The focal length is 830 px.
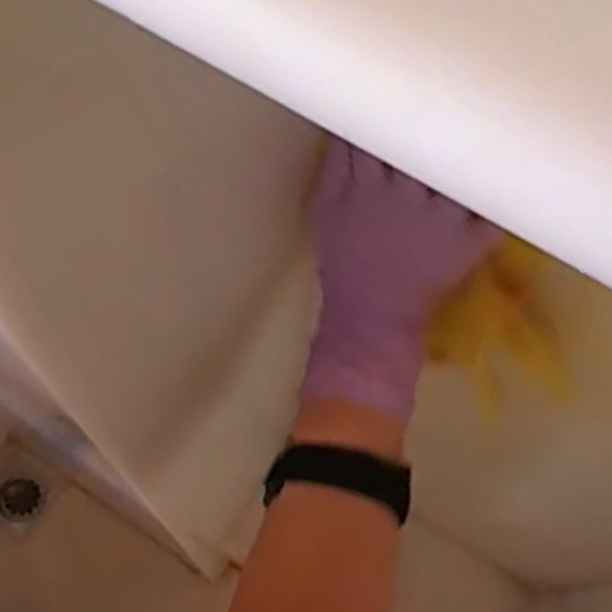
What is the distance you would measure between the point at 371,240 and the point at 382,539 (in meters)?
0.147

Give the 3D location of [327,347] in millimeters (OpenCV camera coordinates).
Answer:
(11, 22, 440)

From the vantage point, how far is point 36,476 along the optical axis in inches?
52.90

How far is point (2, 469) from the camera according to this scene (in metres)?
1.339

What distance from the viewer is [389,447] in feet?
1.407

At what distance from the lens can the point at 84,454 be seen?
136.2 centimetres

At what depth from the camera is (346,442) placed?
0.425 m

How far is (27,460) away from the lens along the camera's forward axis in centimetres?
135.0

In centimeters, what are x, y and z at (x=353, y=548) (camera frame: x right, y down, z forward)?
(2.3, 11.8, 40.8)

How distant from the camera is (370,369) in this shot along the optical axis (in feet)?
1.409

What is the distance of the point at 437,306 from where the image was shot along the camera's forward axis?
45.9 cm

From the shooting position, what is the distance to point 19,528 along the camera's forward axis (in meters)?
1.322

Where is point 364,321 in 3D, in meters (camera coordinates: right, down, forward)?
(0.030, 0.008, 0.430)

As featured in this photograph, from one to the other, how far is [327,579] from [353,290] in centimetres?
14.3
